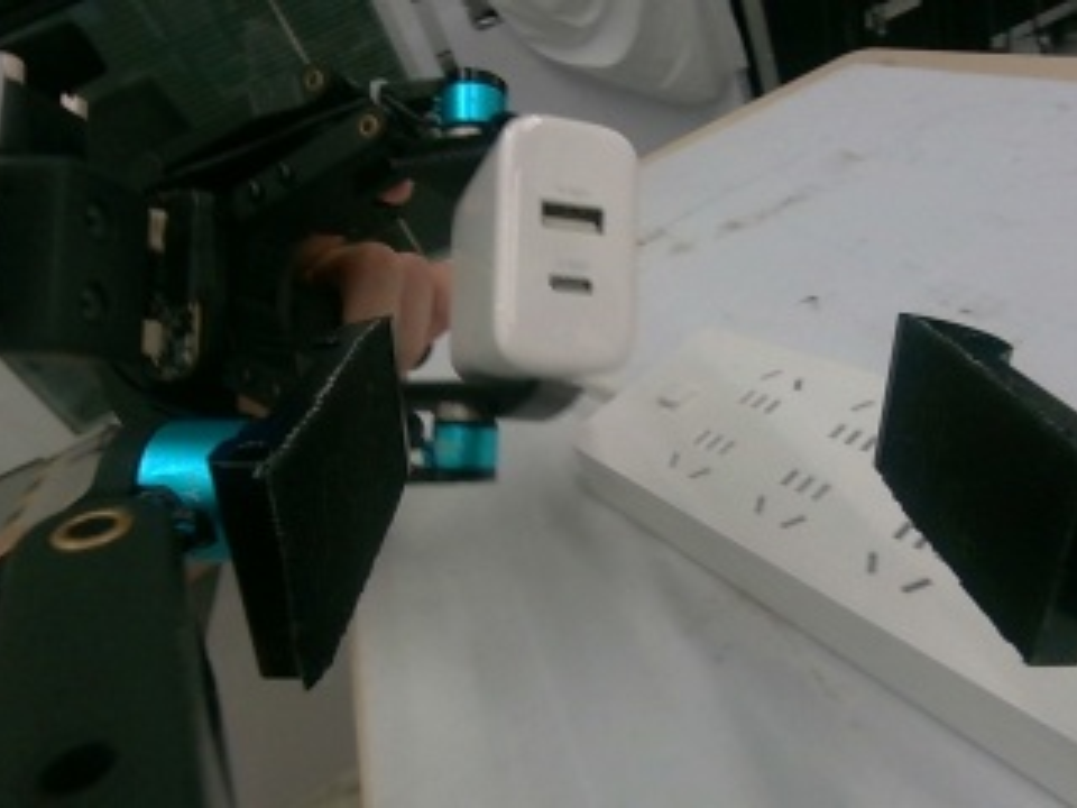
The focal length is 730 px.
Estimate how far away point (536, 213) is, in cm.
13.1
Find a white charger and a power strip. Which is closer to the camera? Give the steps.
White charger: pixel (543, 223), depth ≈ 13.2 cm
Power strip: pixel (725, 446), depth ≈ 26.4 cm
Comparison: 13.2 < 26.4
Closer: white charger
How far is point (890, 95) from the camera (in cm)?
55.3
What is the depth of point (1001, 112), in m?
0.462
